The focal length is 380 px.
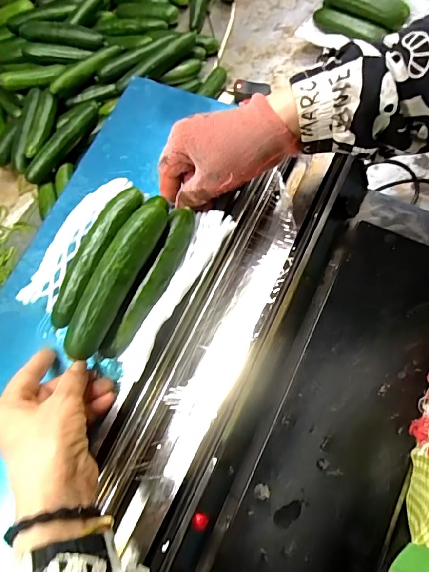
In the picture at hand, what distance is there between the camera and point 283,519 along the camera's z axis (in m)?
0.342

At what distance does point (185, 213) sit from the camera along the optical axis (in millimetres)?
348

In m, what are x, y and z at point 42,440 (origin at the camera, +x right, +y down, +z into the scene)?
(-0.115, 0.103, 0.257)

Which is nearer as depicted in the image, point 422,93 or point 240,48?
point 422,93

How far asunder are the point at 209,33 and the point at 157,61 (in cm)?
14.6

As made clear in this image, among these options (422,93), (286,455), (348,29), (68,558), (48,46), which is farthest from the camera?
(48,46)

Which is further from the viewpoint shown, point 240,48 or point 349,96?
point 240,48

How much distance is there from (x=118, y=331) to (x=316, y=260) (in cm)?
22.0

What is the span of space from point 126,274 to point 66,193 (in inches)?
6.47

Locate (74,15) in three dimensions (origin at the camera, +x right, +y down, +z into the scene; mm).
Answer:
(-252, -488, 694)

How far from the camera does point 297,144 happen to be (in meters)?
0.302

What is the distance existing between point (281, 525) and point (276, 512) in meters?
0.011

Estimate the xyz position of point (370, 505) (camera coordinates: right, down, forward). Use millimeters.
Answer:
(136, 192, 337)

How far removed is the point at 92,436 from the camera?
329 mm

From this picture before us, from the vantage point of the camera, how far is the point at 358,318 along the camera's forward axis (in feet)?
1.282

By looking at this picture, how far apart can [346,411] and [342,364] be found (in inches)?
1.72

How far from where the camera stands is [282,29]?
0.659 meters

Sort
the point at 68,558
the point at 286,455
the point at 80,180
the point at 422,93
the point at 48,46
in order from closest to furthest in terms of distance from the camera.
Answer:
the point at 68,558 < the point at 422,93 < the point at 286,455 < the point at 80,180 < the point at 48,46

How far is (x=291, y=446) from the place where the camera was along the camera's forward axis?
1.179ft

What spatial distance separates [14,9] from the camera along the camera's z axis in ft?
2.292

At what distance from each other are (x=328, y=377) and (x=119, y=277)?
0.717 ft

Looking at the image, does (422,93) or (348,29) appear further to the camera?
(348,29)

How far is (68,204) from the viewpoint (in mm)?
416
